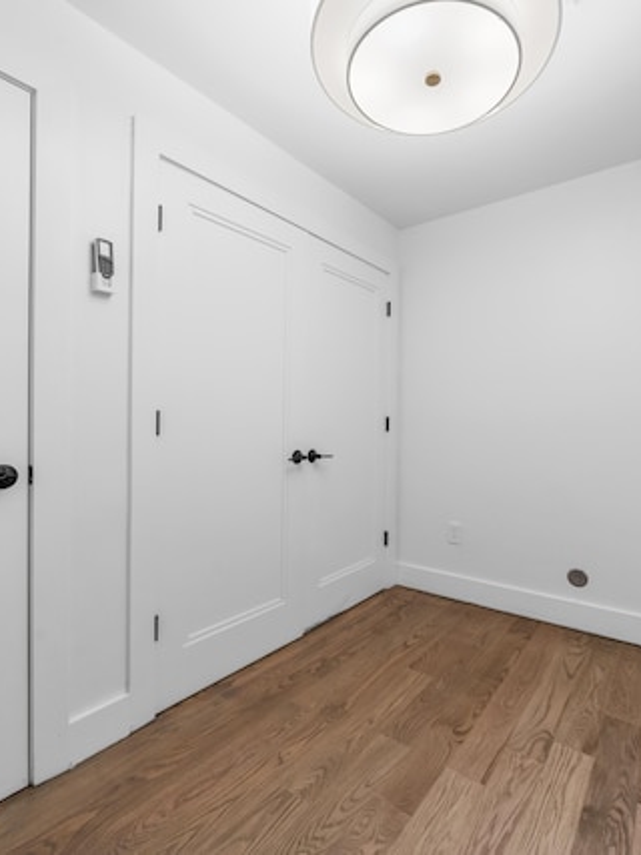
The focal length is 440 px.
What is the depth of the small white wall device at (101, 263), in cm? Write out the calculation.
Edges: (103, 237), (102, 295)
Actual span ≈ 19.7 cm
Span in the image = √((103 − 102)² + (295 − 237)²) = 58 px
Distance from the camera = focal length × actual span ÷ span in the image = 440 × 19.7 ÷ 58 = 149.4 cm
